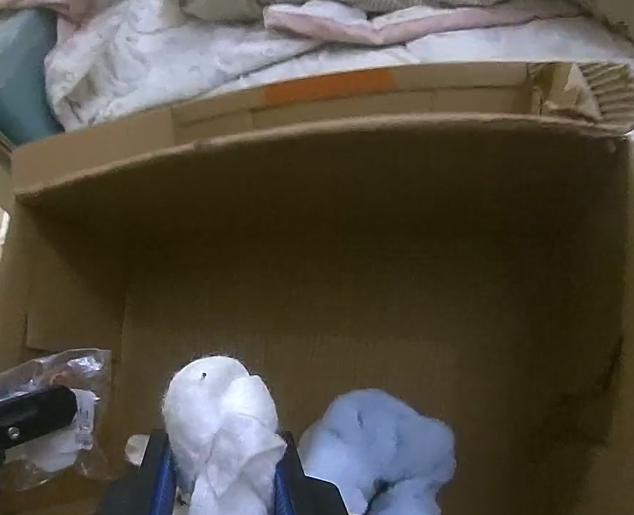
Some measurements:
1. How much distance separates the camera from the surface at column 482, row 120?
About 5.3 inches.
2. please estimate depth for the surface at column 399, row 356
About 8.7 inches.
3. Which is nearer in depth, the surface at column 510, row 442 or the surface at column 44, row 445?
The surface at column 44, row 445.
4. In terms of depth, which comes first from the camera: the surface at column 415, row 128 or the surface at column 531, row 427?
The surface at column 415, row 128.
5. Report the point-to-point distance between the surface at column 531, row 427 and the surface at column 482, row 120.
About 5.7 inches.
